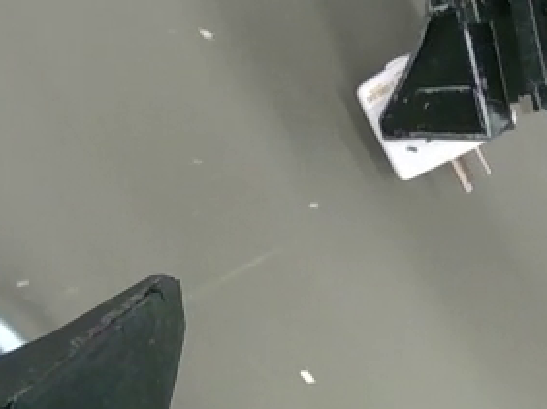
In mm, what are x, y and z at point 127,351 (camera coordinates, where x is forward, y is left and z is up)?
(123, 23, -23)

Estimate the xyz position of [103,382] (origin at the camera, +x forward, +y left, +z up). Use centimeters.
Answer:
(11.4, 2.4, -2.6)

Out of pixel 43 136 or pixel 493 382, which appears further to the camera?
pixel 493 382

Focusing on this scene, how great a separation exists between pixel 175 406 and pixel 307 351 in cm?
7.2

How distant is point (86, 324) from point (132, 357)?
11mm

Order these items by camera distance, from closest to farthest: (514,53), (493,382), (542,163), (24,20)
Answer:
(514,53)
(24,20)
(493,382)
(542,163)

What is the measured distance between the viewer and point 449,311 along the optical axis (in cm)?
42.7

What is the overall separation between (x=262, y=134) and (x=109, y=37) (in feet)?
0.297

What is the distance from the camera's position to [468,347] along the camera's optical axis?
42.7 centimetres

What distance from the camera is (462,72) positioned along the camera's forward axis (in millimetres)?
345

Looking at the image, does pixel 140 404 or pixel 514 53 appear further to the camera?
pixel 514 53

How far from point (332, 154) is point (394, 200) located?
4.5 cm

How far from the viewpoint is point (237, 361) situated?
379 millimetres

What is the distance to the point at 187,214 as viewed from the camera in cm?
38.5

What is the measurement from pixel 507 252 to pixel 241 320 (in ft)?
0.567

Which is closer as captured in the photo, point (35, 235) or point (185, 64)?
point (35, 235)

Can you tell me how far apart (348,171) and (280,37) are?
8.3cm

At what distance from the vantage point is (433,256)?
43.0 cm

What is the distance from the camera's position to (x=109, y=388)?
4.55 inches

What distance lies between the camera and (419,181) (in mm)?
437

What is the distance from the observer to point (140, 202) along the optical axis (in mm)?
378

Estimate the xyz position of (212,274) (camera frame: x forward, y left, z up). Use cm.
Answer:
(38.4, 2.9, -3.5)

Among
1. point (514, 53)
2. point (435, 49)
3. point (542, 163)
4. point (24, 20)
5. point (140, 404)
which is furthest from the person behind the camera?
point (542, 163)
